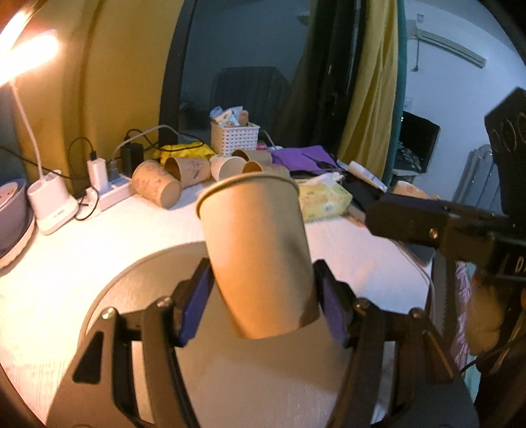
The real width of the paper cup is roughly 2.1 inches.
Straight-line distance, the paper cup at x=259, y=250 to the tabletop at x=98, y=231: 12.0 inches.
